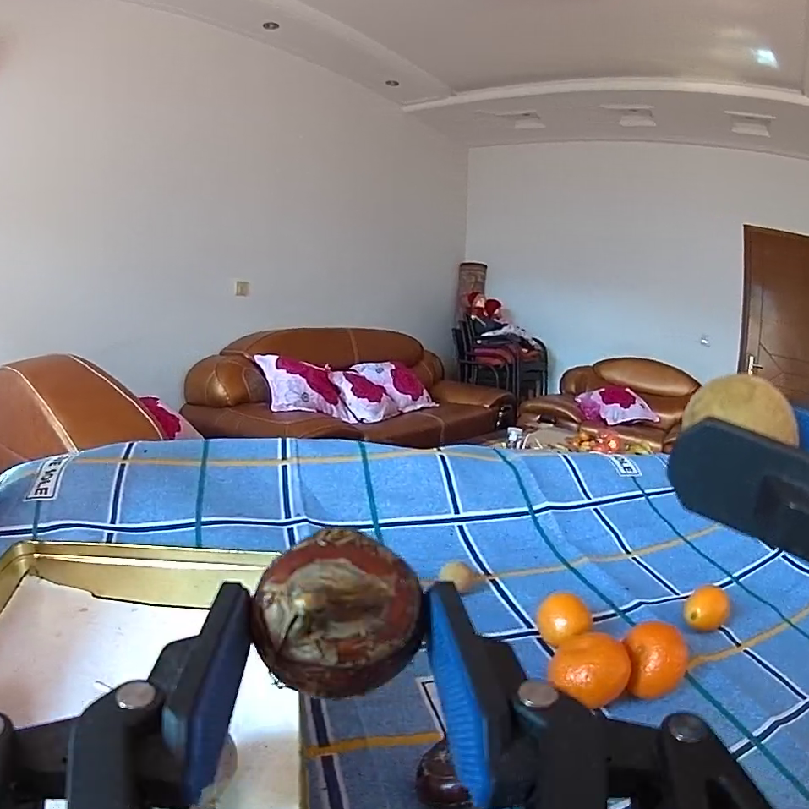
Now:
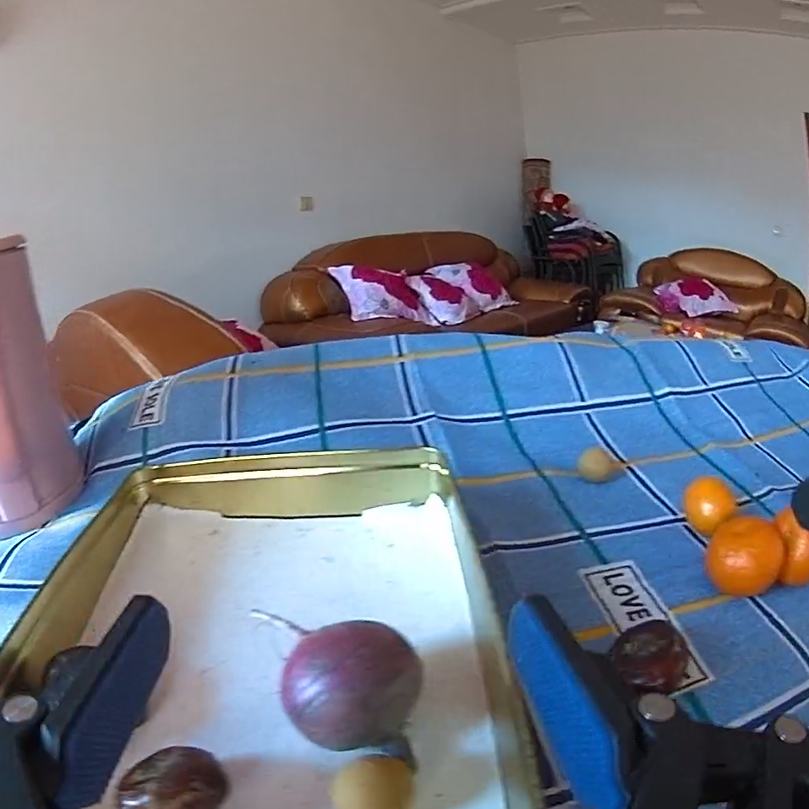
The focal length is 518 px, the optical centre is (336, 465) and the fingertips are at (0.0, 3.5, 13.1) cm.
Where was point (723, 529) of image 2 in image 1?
[566, 646]
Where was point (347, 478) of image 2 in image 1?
[208, 575]
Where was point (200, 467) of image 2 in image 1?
[77, 548]
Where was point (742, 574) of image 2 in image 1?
[583, 688]
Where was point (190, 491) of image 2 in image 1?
[66, 569]
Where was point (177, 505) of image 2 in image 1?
[53, 579]
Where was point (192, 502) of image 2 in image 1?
[67, 579]
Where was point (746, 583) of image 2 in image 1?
[591, 696]
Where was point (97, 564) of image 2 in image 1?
out of view
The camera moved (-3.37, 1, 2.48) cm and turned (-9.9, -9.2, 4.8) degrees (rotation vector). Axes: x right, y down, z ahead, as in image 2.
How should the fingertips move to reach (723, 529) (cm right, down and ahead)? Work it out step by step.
In image 1: (566, 646)
Lens distortion: too large to triangulate
Depth ≈ 22.3 cm
Right of the camera ≈ 21.1 cm
Down from the camera ≈ 3.5 cm
From the fingertips = (right, down, depth) - fingertips = (21.1, 3.5, 22.3) - (0.0, 3.5, 13.1) = (21.1, 0.0, 9.2) cm
Is that point where the fingertips would close? no
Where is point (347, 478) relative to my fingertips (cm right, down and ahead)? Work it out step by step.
In image 1: (208, 575)
Lens distortion: too large to triangulate
Depth ≈ 31.4 cm
Right of the camera = (x - centre x) × depth / focal length = (347 - 336) × 31.4 / 518 = 0.7 cm
Down from the camera = (y - centre y) × depth / focal length = (478 - 465) × 31.4 / 518 = 0.8 cm
From the fingertips = (right, down, depth) - fingertips = (0.7, 0.8, 31.4) - (0.0, 3.5, 13.1) = (0.7, -2.7, 18.3) cm
Is that point where the fingertips would close? no
